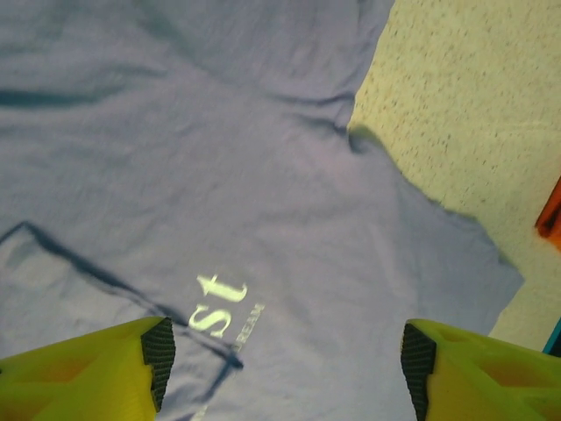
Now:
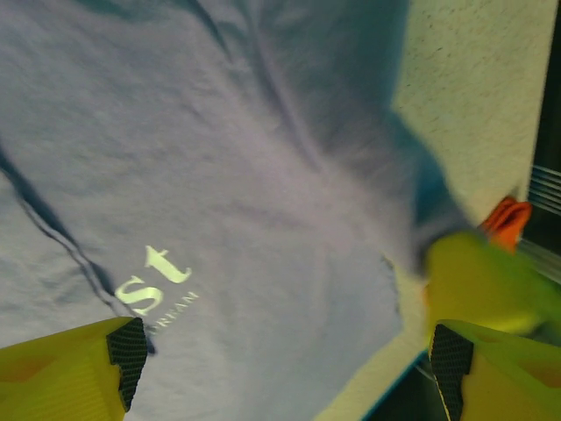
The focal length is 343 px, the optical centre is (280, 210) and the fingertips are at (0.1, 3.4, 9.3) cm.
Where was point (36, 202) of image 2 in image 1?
[94, 270]
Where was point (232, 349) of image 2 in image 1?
[324, 347]
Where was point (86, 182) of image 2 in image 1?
[125, 243]
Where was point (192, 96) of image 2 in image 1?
[177, 140]
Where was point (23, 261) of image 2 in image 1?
[105, 319]
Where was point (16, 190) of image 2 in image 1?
[75, 267]
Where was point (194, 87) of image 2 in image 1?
[175, 132]
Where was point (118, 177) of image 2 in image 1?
[148, 230]
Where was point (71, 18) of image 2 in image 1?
[61, 127]
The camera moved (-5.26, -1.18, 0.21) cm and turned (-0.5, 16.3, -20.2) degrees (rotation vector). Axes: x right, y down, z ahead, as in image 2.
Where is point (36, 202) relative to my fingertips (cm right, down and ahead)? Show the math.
Match in image 1: (94, 270)
Lens distortion: small
With the camera's turn undone = (94, 270) rotated by (0.5, -16.3, 20.2) degrees = (-70, 177)
Parallax in x = -70 - 36 = -106 px
Pixels from centre = -70 - 280 = -350 px
Depth = (focal length × move right - pixels from centre × move ahead) / parallax = (343 × (-5.26) - (-350) × 0.21) / (-106) = (-1804.18 - (-73.5)) / (-106) = -1730.68 / (-106) = 16.3 cm
Right of the camera ≈ -11.8 cm
Down from the camera ≈ -0.4 cm
Offset = (right, down, depth) - fingertips = (-11.8, -0.4, 16.3) - (0.1, 3.4, 9.3) = (-11.9, -3.8, 7.0) cm
Would the fingertips close on that exact spot? no
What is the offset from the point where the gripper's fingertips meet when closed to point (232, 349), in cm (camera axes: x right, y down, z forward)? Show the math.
Match in image 1: (324, 347)
Lens distortion: small
With the camera's turn undone = (324, 347) rotated by (0.5, -16.3, 20.2) degrees = (177, 336)
Parallax in x = 177 - 232 = -55 px
Pixels from centre = 177 - 280 = -103 px
Depth = (focal length × move right - pixels from centre × move ahead) / parallax = (343 × (-5.26) - (-103) × 0.21) / (-55) = (-1804.18 - (-21.63)) / (-55) = -1782.55 / (-55) = 32.4 cm
Right of the camera ≈ -4.5 cm
Down from the camera ≈ 13.3 cm
Offset = (right, down, depth) - fingertips = (-4.5, 13.3, 32.4) - (0.1, 3.4, 9.3) = (-4.6, 9.9, 23.1) cm
Would the fingertips close on that exact spot? no
